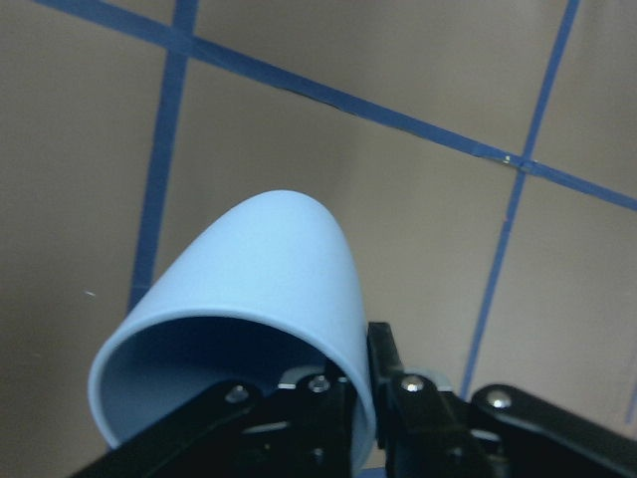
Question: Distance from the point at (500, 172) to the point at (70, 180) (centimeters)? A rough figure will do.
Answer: 28 centimeters.

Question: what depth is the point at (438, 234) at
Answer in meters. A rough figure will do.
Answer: 0.33 meters.

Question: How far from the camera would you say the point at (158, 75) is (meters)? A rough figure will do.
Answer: 0.23 meters.

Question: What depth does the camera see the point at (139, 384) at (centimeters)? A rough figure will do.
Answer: 15 centimeters.

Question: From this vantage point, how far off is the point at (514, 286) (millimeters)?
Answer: 367 millimeters.

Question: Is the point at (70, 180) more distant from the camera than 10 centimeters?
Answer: Yes.

